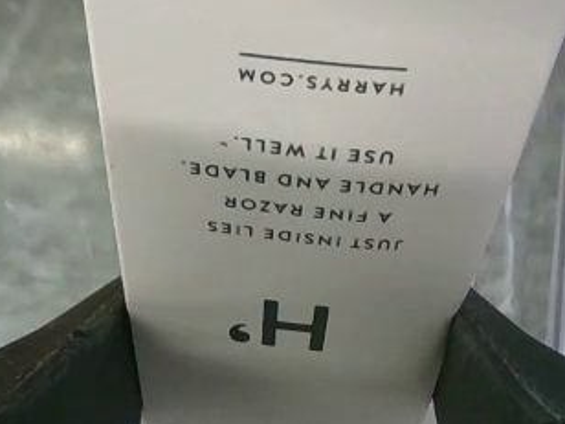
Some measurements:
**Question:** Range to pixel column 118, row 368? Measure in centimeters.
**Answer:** 11.8

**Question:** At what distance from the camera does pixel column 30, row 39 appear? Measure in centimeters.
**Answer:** 49.9

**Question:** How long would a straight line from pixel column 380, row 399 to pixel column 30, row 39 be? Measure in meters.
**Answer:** 0.442

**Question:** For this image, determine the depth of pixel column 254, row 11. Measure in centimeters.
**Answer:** 8.1

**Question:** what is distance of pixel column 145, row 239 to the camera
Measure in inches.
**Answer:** 4.2

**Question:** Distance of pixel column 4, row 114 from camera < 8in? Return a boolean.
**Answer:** False

